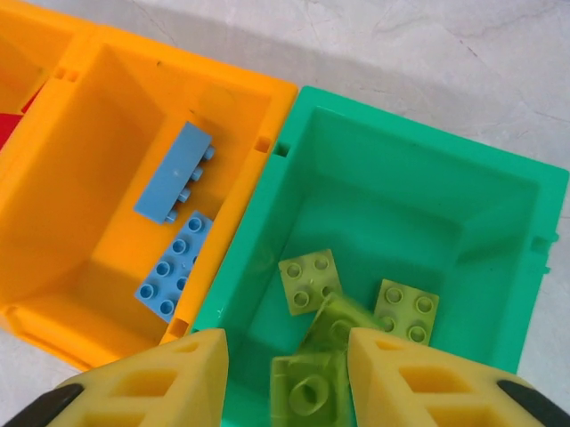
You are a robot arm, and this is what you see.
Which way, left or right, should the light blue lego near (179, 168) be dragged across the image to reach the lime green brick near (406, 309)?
right
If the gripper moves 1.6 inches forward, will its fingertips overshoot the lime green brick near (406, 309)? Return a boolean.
False
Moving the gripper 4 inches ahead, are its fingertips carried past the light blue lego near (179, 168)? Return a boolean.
False
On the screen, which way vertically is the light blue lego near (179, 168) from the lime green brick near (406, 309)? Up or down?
up
